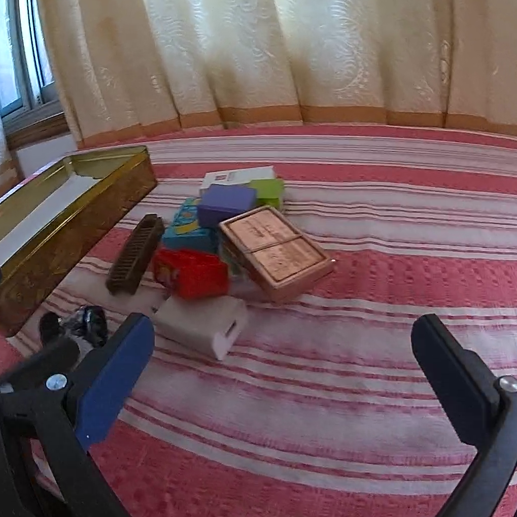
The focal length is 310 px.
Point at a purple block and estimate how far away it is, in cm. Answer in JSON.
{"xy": [220, 203], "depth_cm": 22.4}
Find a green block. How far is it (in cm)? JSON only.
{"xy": [268, 189], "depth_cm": 27.5}
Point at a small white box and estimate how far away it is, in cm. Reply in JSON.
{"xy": [206, 326], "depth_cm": 16.5}
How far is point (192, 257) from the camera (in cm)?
18.1
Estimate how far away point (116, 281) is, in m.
0.216
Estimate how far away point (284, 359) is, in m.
0.165
